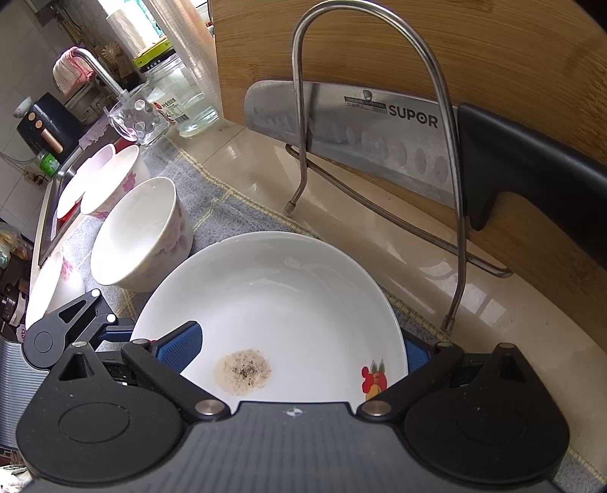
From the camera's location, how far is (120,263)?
0.228 m

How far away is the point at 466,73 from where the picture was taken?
70 mm

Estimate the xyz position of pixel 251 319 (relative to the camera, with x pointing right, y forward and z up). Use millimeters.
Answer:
(-28, 180, -38)

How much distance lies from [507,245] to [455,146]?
4.9 cm

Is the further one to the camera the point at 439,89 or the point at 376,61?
the point at 376,61

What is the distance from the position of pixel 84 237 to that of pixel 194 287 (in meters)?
0.313

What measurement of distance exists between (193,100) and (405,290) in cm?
35.3

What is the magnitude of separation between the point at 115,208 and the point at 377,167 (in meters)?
0.245

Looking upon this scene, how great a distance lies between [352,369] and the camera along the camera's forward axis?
5.53 inches

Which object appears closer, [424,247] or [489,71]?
[489,71]

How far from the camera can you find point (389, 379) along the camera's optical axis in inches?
4.43

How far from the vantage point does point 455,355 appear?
7.7 cm

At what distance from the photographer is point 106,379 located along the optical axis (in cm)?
5.8

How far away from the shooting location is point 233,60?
174mm

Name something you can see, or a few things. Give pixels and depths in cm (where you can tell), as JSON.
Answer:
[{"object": "wire rack", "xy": [378, 113]}, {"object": "glass cup", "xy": [138, 117]}, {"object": "knife", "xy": [360, 133], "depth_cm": 11.9}, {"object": "cutting board", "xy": [455, 56], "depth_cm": 6.9}, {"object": "sink", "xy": [56, 197], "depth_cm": 63.4}]

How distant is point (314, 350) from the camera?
156 millimetres

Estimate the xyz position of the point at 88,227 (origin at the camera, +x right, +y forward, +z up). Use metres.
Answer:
(-0.328, 0.361, 0.053)

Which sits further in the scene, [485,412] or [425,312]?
[425,312]
